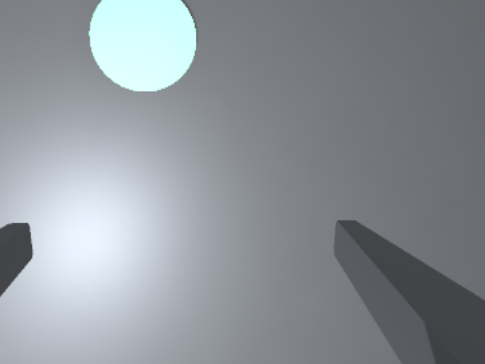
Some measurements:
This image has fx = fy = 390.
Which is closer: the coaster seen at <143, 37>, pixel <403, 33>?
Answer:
The coaster seen at <143, 37>
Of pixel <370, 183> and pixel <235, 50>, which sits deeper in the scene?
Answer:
Pixel <370, 183>
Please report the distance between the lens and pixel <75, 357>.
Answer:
37.0 centimetres
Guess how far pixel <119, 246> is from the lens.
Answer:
35.3 centimetres
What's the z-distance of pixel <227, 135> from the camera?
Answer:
35.0 centimetres
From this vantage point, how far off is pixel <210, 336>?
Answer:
39.5 centimetres
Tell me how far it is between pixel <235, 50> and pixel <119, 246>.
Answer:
20.4 centimetres
